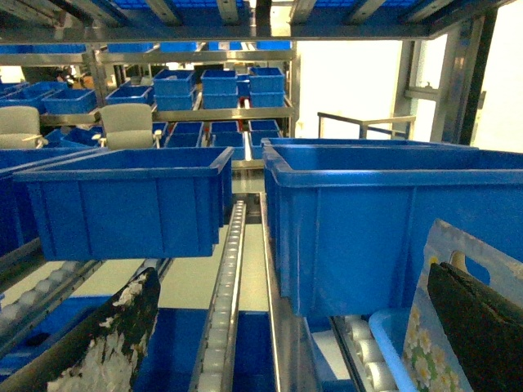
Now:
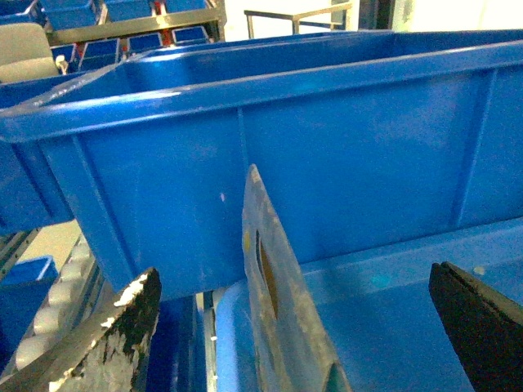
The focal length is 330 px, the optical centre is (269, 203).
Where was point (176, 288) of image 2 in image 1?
[334, 306]
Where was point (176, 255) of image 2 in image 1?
[343, 279]
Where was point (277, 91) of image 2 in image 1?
[440, 180]
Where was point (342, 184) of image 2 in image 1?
hidden
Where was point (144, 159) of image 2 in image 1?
[348, 209]
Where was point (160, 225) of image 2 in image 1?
[341, 256]
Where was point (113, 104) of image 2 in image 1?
[346, 174]
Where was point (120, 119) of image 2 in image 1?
[348, 183]
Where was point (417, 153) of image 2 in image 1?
out of view
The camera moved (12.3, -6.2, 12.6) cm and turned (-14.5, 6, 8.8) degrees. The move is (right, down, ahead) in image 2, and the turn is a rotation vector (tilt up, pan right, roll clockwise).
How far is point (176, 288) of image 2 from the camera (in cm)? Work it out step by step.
Same point in image 1: (334, 306)
Lens distortion: small
Corrected for the turn = (334, 306) rotated by (14.5, -6, -8.8) degrees = (305, 211)
Disparity in x = 305 − 176 = 129 px
Pixels from centre = 305 − 269 = 36 px
Depth = (focal length × move right − pixels from centre × move ahead) ÷ disparity = (330 × 12.3 − 36 × 12.6) ÷ 129 = (4059 − 453.6) ÷ 129 = 3605.4 ÷ 129 = 27.9 cm
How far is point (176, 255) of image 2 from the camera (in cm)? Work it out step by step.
Same point in image 1: (343, 279)
Lens distortion: small
Corrected for the turn = (343, 279) rotated by (14.5, -6, -8.8) degrees = (310, 185)
Disparity in x = 310 − 176 = 134 px
Pixels from centre = 310 − 269 = 41 px
Depth = (focal length × move right − pixels from centre × move ahead) ÷ disparity = (330 × 12.3 − 41 × 12.6) ÷ 134 = (4059 − 516.6) ÷ 134 = 3542.4 ÷ 134 = 26.4 cm
